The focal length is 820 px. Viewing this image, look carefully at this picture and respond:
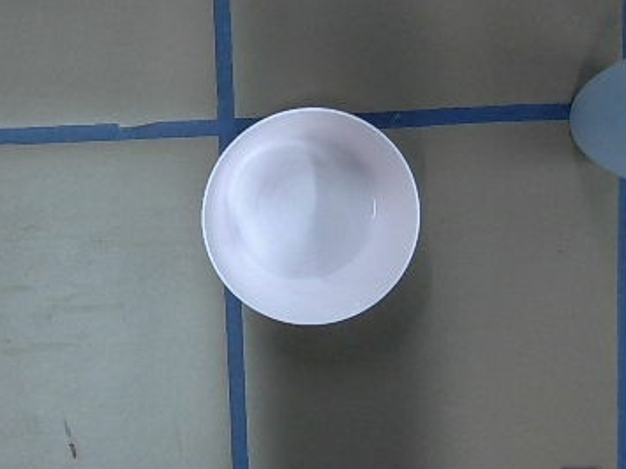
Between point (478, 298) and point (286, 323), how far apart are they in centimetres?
11.7

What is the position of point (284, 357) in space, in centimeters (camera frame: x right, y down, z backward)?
(-1.7, 7.4, -50.1)

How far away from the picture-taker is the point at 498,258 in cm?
50.6

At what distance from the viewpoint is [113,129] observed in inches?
18.55

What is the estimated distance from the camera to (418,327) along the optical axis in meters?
0.51

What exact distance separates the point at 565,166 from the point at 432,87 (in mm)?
93

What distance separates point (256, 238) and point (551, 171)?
18.0cm

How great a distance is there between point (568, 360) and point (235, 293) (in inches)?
8.47

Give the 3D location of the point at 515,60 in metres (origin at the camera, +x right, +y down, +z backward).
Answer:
(0.119, -0.102, -0.490)

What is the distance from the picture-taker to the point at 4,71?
1.507ft

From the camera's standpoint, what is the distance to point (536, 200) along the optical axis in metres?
0.50

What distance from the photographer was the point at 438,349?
0.51 meters

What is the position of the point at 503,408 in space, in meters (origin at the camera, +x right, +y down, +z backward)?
(0.116, 0.106, -0.520)

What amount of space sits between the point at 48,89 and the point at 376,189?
20.0 centimetres

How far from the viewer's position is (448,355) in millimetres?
511

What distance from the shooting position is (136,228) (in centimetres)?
48.1

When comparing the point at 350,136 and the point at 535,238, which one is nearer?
the point at 350,136

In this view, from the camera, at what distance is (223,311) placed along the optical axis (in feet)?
1.62

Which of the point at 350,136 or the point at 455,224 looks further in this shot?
the point at 455,224

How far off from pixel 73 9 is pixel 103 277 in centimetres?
15.9
